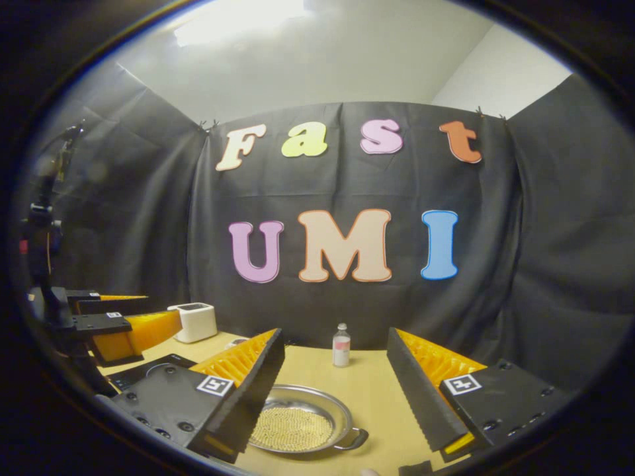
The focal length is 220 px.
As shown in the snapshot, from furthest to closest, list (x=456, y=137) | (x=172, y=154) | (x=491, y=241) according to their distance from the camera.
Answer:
(x=172, y=154) → (x=456, y=137) → (x=491, y=241)

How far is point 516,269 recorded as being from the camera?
0.615 m

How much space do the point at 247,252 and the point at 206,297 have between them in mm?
387

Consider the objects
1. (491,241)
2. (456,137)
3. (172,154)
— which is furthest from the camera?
(172,154)

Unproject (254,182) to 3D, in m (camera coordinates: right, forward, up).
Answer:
(-0.308, 0.972, 0.301)

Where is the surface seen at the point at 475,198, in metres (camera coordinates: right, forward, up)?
(0.674, 0.721, 0.205)

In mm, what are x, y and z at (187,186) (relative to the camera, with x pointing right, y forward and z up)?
(-755, 1035, 336)

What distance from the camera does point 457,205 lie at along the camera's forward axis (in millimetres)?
739

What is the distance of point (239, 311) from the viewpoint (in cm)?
91.6

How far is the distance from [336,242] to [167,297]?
88.9cm

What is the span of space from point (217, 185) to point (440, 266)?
115.2 cm

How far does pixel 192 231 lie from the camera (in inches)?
40.45

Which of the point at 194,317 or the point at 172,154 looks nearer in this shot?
the point at 194,317

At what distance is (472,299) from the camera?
676 mm

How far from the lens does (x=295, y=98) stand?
1.409 meters

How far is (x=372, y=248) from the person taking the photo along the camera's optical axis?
0.803m

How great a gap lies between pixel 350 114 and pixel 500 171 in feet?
2.635

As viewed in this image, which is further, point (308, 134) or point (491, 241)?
point (308, 134)

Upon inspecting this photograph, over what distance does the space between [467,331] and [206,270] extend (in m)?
1.281

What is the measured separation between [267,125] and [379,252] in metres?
0.958

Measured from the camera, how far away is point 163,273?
83.9cm

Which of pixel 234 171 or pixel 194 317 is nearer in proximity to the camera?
pixel 194 317

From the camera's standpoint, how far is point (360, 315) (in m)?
0.792
